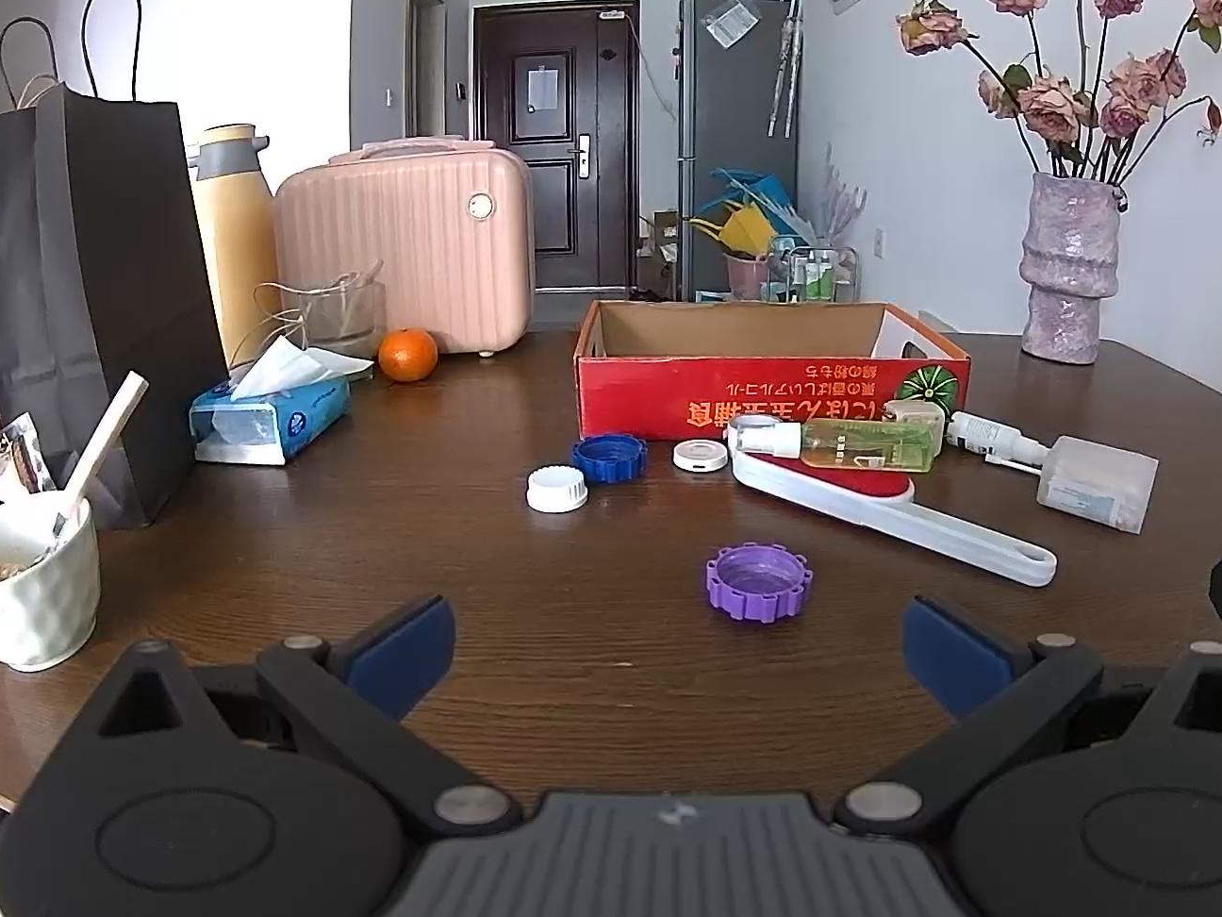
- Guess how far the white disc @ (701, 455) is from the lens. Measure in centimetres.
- Roughly 53.2 centimetres.
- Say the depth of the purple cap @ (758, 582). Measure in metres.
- 0.373 metres or so.
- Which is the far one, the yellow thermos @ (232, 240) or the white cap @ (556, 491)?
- The yellow thermos is more distant.
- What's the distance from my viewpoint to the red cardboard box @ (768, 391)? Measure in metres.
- 0.563 metres.
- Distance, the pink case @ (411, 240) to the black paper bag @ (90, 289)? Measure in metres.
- It's about 0.409 metres.
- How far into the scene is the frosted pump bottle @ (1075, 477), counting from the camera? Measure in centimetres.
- Maybe 44.7 centimetres.
